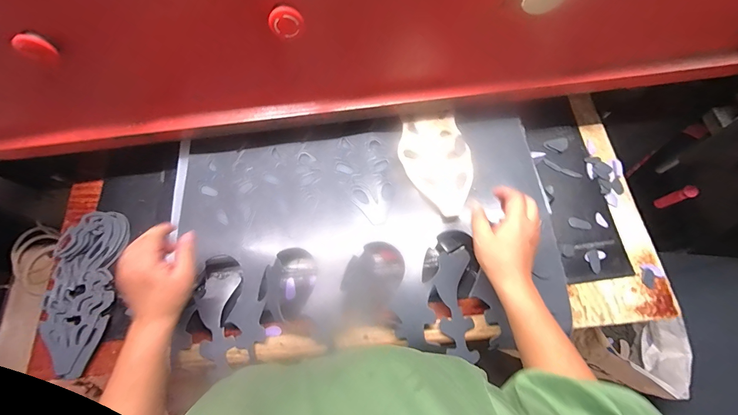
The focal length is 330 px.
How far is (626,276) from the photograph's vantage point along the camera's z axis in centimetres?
51.8

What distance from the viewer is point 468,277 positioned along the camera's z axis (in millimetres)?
487

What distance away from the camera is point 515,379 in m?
0.358

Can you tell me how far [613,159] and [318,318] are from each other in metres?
0.576

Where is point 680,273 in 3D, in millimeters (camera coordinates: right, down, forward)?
(1179, 248, 1248)

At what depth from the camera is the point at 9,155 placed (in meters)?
0.546

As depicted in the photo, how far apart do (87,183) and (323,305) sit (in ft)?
1.719

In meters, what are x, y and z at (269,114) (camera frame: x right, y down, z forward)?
(-0.156, -0.145, 0.519)

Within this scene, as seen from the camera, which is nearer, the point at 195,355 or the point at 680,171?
the point at 195,355

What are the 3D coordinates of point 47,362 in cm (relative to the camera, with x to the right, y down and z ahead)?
(-49.4, 23.9, 50.8)

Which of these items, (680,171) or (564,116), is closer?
(564,116)

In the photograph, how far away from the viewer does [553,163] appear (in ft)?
1.911

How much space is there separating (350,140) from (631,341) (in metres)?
1.065

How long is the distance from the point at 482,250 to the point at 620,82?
1.265 feet

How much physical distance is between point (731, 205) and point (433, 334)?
67.27 inches

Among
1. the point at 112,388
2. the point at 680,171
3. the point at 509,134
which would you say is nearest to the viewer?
the point at 112,388

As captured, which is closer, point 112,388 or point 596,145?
point 112,388

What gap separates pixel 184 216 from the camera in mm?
549

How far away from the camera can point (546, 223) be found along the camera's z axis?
49.9cm

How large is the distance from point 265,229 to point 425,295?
26.9 cm

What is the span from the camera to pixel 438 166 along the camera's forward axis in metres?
0.525

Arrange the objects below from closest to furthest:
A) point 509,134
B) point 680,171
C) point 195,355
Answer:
point 195,355
point 509,134
point 680,171

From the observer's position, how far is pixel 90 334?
513 mm
